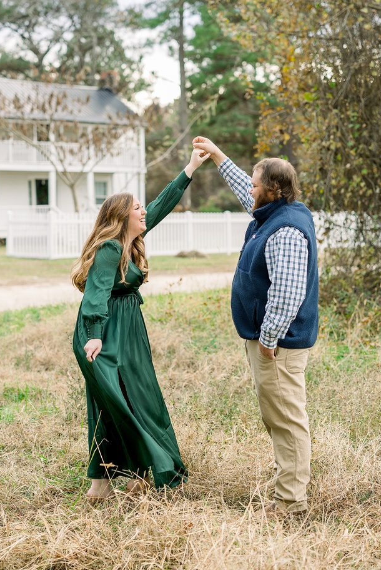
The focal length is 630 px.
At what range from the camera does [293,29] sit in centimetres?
770

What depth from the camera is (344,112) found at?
724cm

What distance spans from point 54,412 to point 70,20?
109 ft

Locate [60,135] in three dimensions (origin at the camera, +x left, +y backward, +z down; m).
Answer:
(4.51, -21.79, -5.16)

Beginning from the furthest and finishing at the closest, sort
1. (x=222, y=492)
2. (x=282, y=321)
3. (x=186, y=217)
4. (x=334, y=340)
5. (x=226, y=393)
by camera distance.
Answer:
(x=186, y=217), (x=334, y=340), (x=226, y=393), (x=222, y=492), (x=282, y=321)

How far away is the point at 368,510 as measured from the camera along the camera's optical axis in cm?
332

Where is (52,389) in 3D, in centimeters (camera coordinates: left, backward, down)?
(120, -546, 90)

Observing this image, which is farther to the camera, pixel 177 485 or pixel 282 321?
pixel 177 485

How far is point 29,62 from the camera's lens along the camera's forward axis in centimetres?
3322

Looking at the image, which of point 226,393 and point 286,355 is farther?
point 226,393

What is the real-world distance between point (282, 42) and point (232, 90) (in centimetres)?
1982

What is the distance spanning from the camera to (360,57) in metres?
7.14

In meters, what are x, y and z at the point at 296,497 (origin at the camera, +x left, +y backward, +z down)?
(-0.54, -3.23, 1.09)

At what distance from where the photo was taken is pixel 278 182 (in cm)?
315

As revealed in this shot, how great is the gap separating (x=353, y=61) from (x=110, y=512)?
18.8 feet

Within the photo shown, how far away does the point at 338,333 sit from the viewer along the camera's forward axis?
22.8 ft

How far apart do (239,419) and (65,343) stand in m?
2.98

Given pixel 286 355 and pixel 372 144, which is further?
pixel 372 144

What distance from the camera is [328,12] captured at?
7.35m

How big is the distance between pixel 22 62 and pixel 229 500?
33231mm

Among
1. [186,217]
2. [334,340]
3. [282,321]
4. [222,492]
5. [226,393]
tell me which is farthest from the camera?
[186,217]

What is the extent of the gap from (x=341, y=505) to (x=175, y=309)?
494 cm

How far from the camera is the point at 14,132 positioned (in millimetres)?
19555
